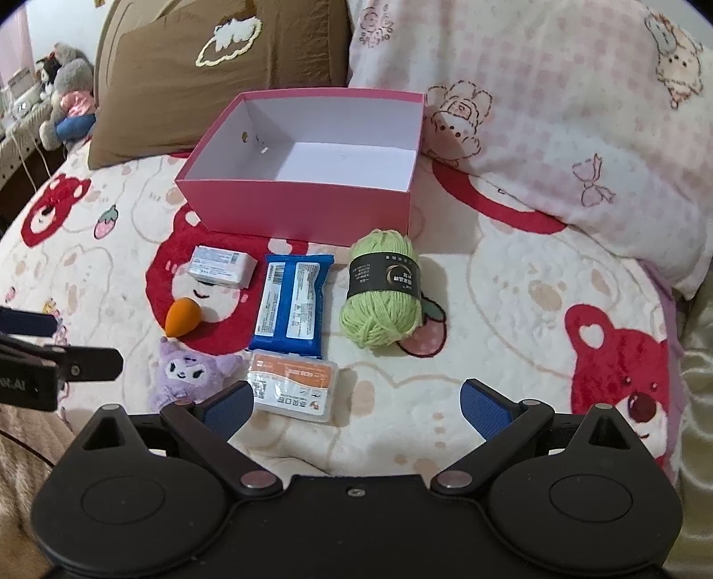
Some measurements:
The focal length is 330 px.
depth of the pillows seen at column 556, row 133
Answer in centimetres. Answer in a sentence.

The distance between the lens and the pillows seen at column 556, row 133 is 33.9 cm.

Need depth of the blanket seen at column 512, row 312 from the camera. Answer in centimetres. Answer in a sentence.

Measured from the camera, the blanket seen at column 512, row 312 is 34.7 cm away.

Is the spot at column 117, row 298 more than 70 cm from where the picture was taken?

nope

